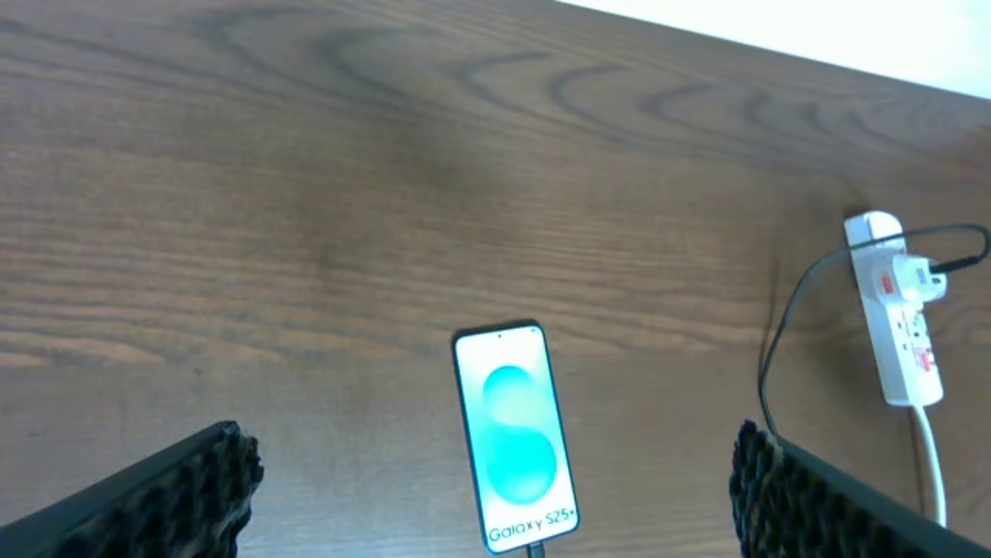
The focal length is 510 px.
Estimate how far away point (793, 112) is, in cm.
58.0
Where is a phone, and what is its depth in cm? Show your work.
Location: (514, 428)
Endpoints: (468, 443), (563, 427)
Size in pixels = sqrt((563 - 468)^2 + (443 - 427)^2) = 96 px
Real size: about 7.5 cm
Depth = focal length * real size / size in pixels = 510 * 7.5 / 96 = 39.8 cm
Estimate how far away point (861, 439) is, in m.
0.496
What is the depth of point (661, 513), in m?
0.408
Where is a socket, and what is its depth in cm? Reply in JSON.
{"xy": [895, 320], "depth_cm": 51.5}
